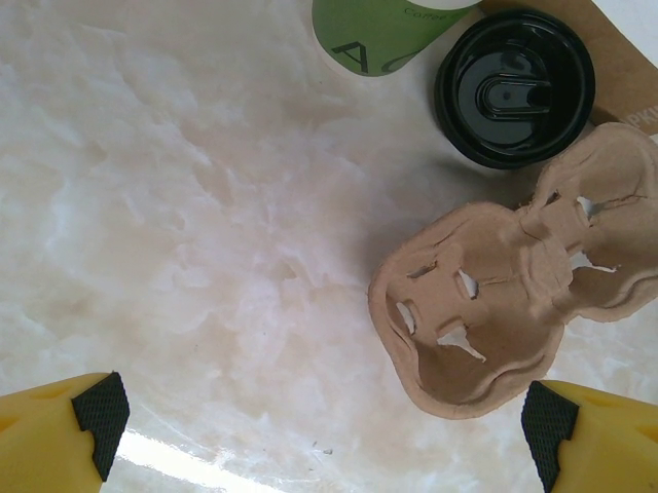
horizontal and vertical gripper correction for the glossy round black plastic lid: 0.117 m to the right; 0.054 m up
the glossy round black plastic lid ahead of fingertips along the gripper's axis: 0.199 m
required lateral move for the brown pulp cup carrier: right
fingertip approach distance the brown pulp cup carrier: 0.145 m
